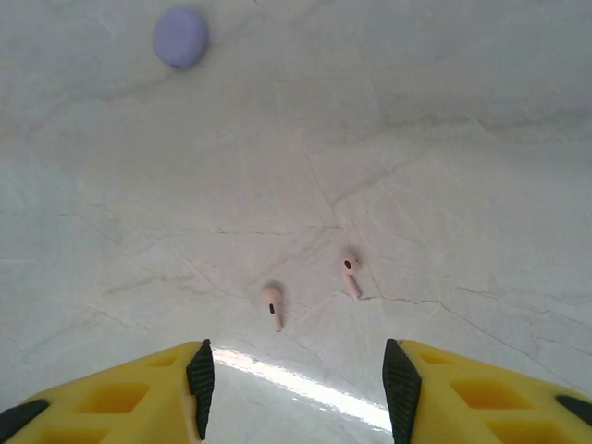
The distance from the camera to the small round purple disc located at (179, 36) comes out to 11.8 inches.
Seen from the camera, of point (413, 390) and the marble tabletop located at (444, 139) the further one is the marble tabletop located at (444, 139).
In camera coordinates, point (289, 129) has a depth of 11.1 inches.
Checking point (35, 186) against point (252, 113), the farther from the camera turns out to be point (35, 186).
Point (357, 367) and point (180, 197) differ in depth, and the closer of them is point (357, 367).
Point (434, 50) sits 9.7 inches from the camera.
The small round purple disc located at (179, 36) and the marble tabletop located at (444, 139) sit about 8.9 inches from each other.
